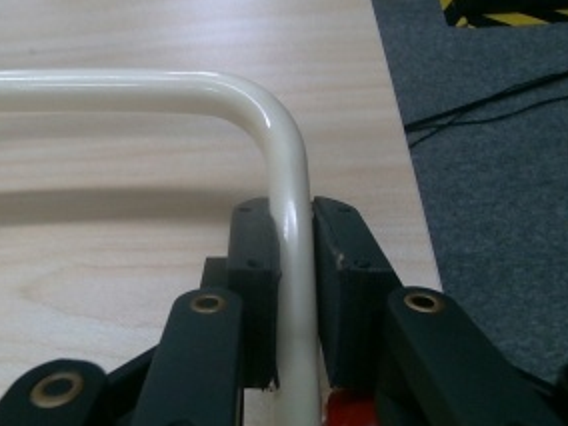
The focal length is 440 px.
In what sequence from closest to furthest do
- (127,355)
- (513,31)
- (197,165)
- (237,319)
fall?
(237,319) → (127,355) → (197,165) → (513,31)

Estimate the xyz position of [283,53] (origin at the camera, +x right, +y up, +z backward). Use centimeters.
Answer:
(-0.1, 6.8, -18.3)

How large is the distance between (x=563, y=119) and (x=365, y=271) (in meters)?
1.13

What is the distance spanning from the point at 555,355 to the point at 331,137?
794 millimetres

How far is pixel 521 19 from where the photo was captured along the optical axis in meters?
1.18

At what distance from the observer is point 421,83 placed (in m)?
1.07

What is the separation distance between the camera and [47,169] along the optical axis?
0.516 ft

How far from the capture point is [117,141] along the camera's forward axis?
0.16 metres

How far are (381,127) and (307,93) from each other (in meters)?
0.03

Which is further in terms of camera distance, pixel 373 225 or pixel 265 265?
pixel 373 225

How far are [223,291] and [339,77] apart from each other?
125 mm

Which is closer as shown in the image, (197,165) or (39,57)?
(197,165)

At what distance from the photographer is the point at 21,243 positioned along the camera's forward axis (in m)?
0.14

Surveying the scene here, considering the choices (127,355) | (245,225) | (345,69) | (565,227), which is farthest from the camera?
(565,227)

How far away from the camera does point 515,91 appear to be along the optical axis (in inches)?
41.19

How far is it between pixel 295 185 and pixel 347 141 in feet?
0.22

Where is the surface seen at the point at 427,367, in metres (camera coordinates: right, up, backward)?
(0.019, -0.020, -0.058)

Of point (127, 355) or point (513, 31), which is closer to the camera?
point (127, 355)

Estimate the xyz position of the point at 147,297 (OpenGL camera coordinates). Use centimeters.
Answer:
(-4.3, -2.6, -13.2)

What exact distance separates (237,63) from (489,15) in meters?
1.24

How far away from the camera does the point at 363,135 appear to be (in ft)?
0.52

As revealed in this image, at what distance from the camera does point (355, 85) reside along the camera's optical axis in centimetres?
17.2

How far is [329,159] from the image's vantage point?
0.508ft
